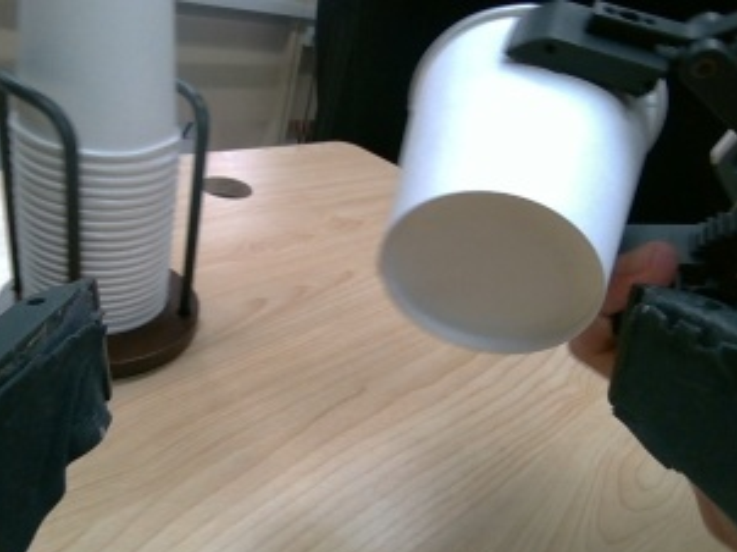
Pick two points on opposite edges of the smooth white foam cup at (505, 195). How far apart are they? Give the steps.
Actual span ≈ 7.7 cm
Edges: (455, 343), (548, 73)
Span in pixels = √((548 - 455)² + (343 - 73)²) = 286 px
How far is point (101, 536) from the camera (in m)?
0.198
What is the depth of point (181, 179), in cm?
49.4
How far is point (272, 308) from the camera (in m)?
0.344
